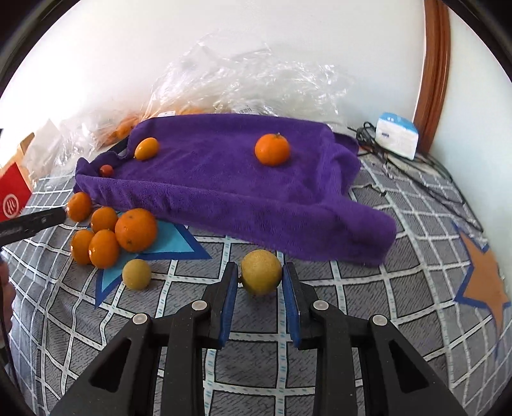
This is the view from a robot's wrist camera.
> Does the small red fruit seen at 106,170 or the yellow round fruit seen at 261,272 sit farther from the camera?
small red fruit
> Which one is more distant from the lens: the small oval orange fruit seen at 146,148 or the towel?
small oval orange fruit
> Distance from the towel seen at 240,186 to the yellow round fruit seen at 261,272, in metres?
0.120
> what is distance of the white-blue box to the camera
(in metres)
0.278
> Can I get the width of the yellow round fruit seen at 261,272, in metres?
0.024
